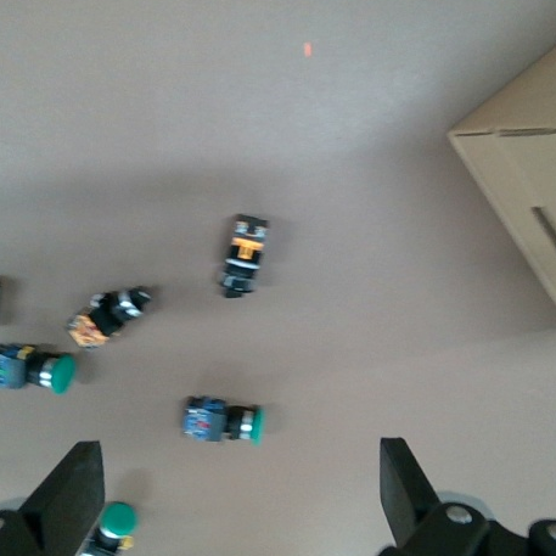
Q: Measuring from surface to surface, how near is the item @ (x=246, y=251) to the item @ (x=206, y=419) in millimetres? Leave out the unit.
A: 115
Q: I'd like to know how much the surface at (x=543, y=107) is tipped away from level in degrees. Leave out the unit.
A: 90
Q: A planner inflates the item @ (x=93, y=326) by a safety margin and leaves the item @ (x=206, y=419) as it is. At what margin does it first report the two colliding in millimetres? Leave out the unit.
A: 100
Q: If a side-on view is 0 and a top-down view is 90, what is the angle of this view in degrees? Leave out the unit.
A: 74
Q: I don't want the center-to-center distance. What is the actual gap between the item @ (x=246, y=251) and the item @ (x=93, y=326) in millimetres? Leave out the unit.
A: 70
